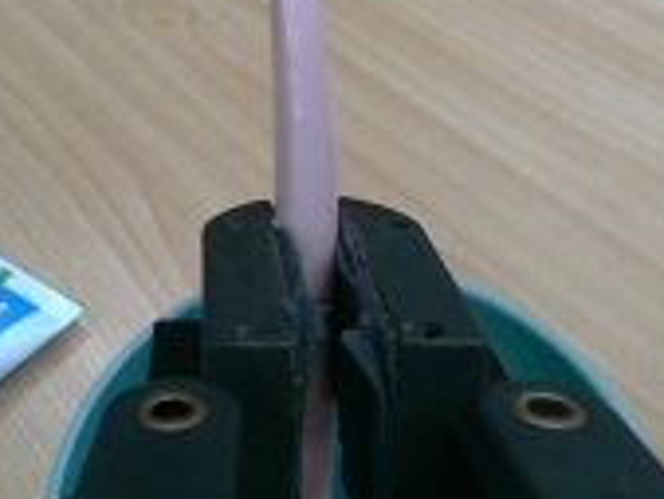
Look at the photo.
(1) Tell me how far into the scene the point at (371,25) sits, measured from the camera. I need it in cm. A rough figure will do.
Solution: about 35 cm
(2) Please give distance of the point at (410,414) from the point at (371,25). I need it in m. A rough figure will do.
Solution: about 0.29 m
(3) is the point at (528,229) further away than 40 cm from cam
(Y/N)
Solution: N
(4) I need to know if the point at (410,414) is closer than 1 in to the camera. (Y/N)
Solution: N
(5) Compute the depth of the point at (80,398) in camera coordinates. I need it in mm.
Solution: about 240 mm
